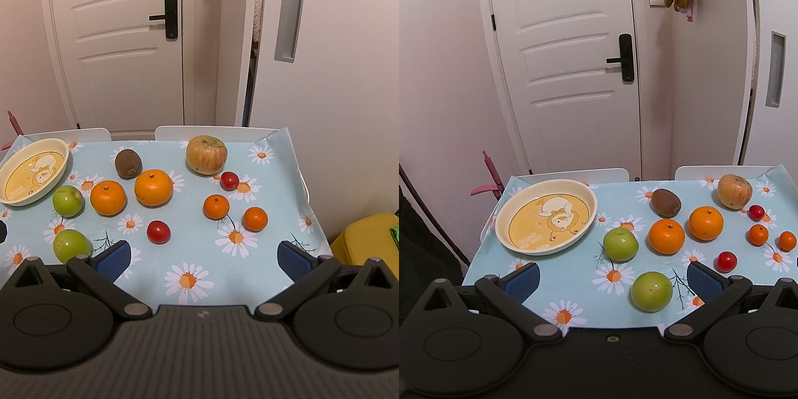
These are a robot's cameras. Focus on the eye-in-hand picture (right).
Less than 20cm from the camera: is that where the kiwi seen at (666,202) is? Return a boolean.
False
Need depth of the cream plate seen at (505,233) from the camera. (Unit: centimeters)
40.2cm
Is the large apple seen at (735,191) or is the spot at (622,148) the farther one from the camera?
The spot at (622,148)
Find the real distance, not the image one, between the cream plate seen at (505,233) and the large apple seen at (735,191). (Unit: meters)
0.437m
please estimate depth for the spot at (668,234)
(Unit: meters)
0.326m
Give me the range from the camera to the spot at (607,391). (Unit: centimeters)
3.7cm
